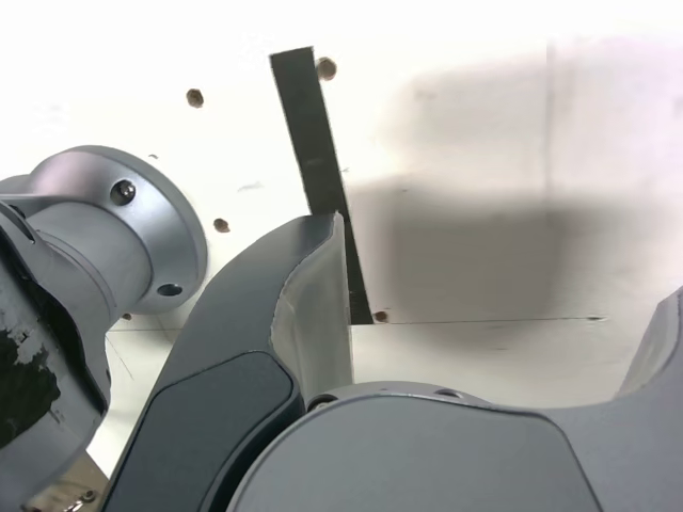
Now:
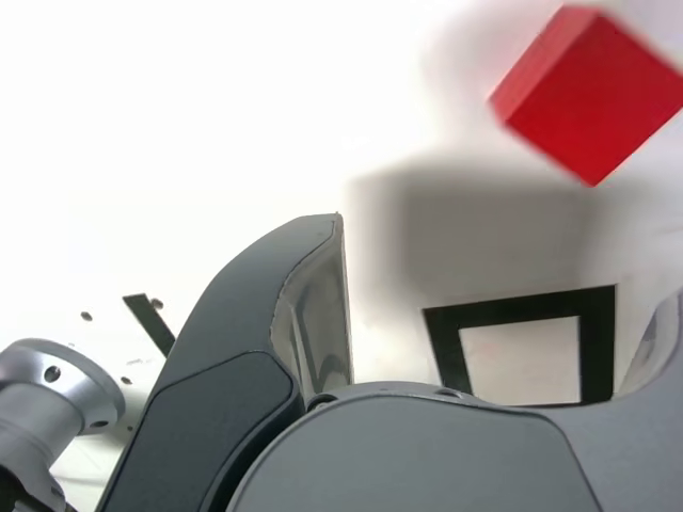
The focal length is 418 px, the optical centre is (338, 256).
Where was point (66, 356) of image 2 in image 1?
[145, 173]
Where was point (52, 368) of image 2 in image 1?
[123, 184]
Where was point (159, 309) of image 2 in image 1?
[325, 81]
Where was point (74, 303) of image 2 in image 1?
[182, 71]
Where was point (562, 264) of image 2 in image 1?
out of view
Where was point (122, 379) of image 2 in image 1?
[215, 223]
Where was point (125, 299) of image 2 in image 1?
[273, 58]
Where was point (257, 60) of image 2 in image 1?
out of view
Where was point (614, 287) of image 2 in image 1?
out of view
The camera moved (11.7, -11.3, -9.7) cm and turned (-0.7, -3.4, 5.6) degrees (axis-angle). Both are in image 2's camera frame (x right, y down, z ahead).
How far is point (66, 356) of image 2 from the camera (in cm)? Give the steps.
Same point in image 1: (145, 173)
Lens distortion: small
Without the rotation = (145, 173) rotated by (0.7, 3.4, -5.6) degrees = (167, 187)
Shift in y = 187 − 356 = -169 px
Pixels from centre = 187 − 256 = -69 px
Depth = (focal length × move down − pixels from centre × move ahead) / shift = (418 × (-11.3) − (-69) × (-9.7)) / (-169) = (-4723.4 − 669.3) / (-169) = -5392.7 / (-169) = 31.9 cm
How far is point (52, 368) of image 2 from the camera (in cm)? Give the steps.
Same point in image 1: (123, 184)
Lens distortion: small
Without the rotation = (123, 184) rotated by (0.7, 3.4, -5.6) degrees = (147, 200)
Shift in y = 200 − 368 = -168 px
Pixels from centre = 200 − 256 = -56 px
Depth = (focal length × move down − pixels from centre × move ahead) / shift = (418 × (-11.3) − (-56) × (-9.7)) / (-168) = (-4723.4 − 543.2) / (-168) = -5266.6 / (-168) = 31.3 cm
